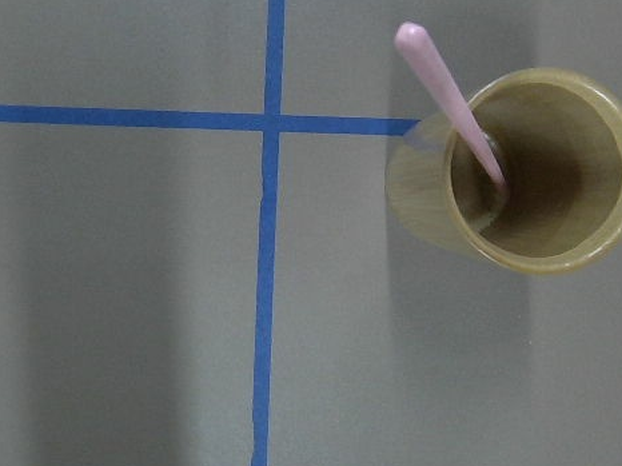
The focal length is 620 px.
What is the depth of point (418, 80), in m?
0.366
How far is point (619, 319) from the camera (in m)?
0.373
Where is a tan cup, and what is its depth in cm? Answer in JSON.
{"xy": [566, 144], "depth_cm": 28.5}
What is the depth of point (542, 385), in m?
0.374
